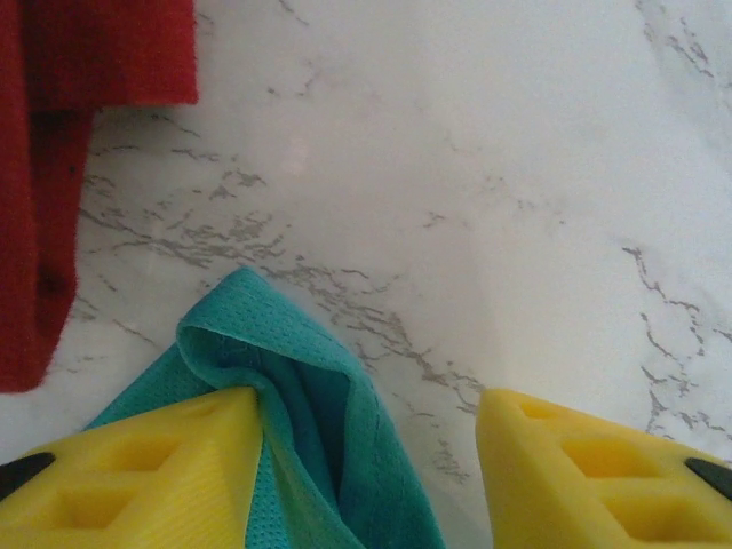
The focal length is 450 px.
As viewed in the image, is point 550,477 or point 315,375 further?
point 315,375

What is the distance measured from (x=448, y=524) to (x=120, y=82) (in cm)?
11.2

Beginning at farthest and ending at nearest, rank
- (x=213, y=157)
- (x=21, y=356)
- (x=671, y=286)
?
(x=671, y=286), (x=213, y=157), (x=21, y=356)

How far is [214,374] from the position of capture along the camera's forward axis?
8.6cm

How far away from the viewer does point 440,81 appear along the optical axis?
0.09m

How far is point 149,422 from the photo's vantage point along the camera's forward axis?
2.96 inches

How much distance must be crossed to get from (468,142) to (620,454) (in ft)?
0.21

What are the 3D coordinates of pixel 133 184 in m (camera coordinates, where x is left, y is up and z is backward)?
(0.044, 0.017, -0.085)

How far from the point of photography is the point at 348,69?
0.09 meters

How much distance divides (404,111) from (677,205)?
71mm

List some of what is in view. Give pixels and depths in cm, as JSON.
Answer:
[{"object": "red t-shirt", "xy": [69, 137], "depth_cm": 7.4}]

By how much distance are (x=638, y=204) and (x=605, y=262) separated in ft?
0.05

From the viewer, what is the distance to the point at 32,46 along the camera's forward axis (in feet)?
0.20

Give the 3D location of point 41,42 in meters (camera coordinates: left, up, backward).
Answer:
(0.044, 0.032, -0.061)

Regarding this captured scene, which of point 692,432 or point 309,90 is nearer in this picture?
point 309,90

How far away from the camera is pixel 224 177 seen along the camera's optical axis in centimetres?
8.8

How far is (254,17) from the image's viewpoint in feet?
0.28

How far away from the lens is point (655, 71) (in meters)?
0.10
